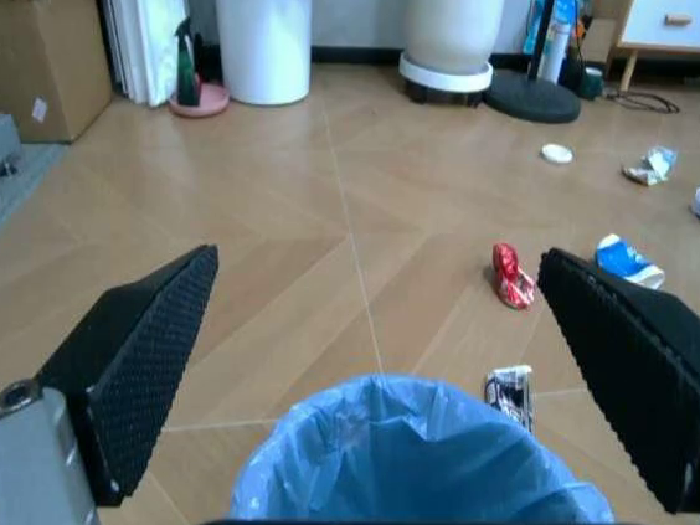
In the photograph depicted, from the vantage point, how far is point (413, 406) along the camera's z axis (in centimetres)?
34.8

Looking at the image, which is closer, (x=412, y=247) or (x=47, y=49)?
(x=412, y=247)

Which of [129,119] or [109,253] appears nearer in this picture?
[109,253]

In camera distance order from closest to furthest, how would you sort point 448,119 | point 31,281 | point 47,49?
point 31,281, point 47,49, point 448,119

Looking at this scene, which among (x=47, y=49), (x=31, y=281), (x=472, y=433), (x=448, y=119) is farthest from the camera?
(x=448, y=119)

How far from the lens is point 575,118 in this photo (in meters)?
1.610

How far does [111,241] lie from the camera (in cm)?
87.6

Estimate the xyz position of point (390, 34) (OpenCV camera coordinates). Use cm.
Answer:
(20.3, -84.4, 197.2)

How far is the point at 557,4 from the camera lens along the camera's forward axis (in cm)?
192.9

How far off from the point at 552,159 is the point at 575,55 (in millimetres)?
837

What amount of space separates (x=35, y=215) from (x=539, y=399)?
1108 mm

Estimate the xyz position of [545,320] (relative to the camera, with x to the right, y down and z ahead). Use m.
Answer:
(0.391, 0.087, 0.802)

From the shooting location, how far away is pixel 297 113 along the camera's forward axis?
1.476 metres

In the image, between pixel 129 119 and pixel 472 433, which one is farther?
pixel 129 119

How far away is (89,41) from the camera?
1274mm

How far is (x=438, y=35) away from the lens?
150.6cm

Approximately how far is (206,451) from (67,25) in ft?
3.658

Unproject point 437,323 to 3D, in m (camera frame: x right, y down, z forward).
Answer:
(0.170, 0.088, 0.778)

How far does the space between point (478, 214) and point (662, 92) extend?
161.3 centimetres

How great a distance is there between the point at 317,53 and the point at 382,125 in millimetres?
700

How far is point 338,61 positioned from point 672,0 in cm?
150.1

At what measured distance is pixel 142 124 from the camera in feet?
4.298

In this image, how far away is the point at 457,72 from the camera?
1560mm
